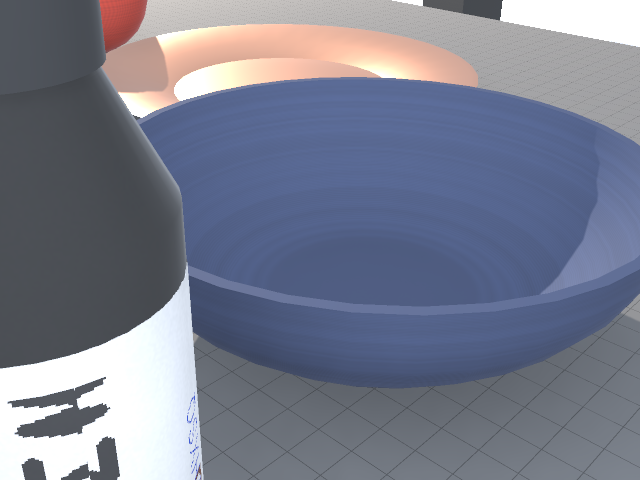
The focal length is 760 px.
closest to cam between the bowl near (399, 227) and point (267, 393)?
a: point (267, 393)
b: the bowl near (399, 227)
a
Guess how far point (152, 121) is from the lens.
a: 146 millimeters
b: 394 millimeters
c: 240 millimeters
c
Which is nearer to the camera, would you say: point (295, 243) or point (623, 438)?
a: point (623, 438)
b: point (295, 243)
a
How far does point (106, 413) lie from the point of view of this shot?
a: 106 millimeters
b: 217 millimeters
a
